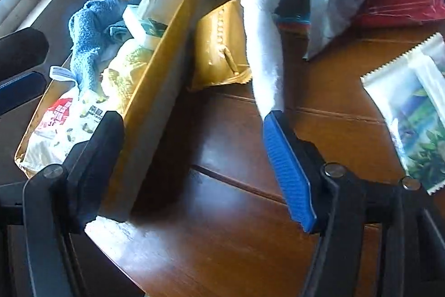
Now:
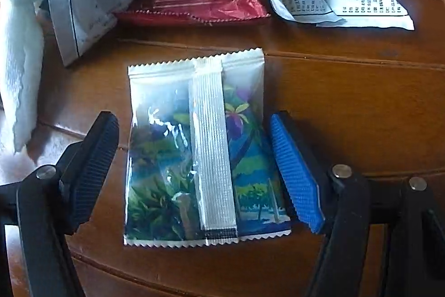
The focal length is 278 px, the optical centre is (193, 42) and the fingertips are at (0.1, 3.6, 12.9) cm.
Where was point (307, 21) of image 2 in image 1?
out of view
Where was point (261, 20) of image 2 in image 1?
out of view
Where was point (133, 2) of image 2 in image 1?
[359, 8]
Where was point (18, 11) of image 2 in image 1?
[267, 16]
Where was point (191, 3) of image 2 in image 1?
[403, 8]
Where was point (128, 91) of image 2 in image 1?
[362, 77]
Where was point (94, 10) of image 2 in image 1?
[336, 14]
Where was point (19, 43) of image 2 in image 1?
[271, 41]
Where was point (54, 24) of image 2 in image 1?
[311, 25]
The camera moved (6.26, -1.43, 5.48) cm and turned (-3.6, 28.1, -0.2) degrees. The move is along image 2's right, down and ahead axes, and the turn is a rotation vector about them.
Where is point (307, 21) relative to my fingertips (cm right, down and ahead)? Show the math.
Match in image 1: out of view, so can't triangulate
Depth ≈ 14.2 cm
Right of the camera ≈ 6.2 cm
Down from the camera ≈ -1.1 cm
From the fingertips = (right, down, depth) - fingertips = (6.2, -1.1, 14.2) - (0.1, 3.6, 12.9) = (6.1, -4.7, 1.3) cm
Is that point where the fingertips would close? no
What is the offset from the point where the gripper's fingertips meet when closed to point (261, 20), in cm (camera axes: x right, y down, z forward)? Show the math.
Match in image 1: out of view, so can't triangulate
Depth ≈ 14.7 cm
Right of the camera = (x - centre x) * depth / focal length = (261 - 193) * 14.7 / 278 = 3.6 cm
Down from the camera = (y - centre y) * depth / focal length = (20 - 42) * 14.7 / 278 = -1.2 cm
From the fingertips = (right, down, depth) - fingertips = (3.6, -1.2, 14.7) - (0.1, 3.6, 12.9) = (3.5, -4.8, 1.8) cm
Is that point where the fingertips would close? no
